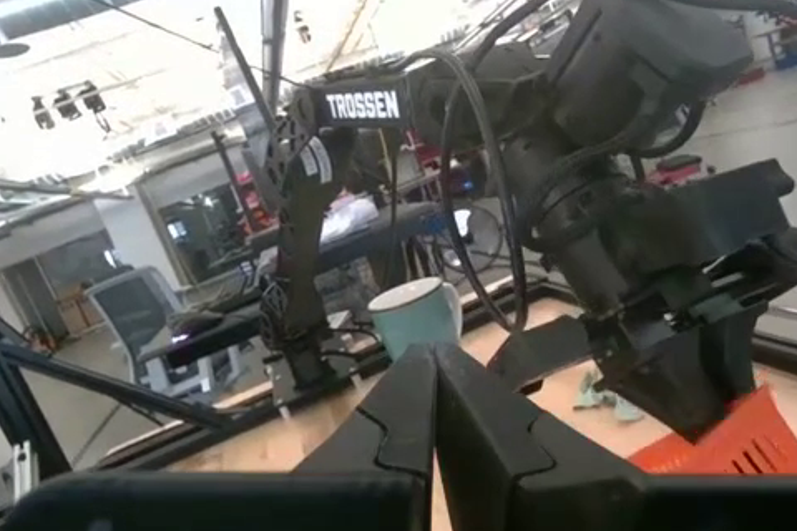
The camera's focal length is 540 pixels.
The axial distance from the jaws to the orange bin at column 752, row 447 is 100 millimetres.
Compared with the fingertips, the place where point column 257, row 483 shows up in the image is lower.
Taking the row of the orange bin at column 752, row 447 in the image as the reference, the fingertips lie above it.
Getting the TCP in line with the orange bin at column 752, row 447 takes 155 millimetres to the right and 102 millimetres down.
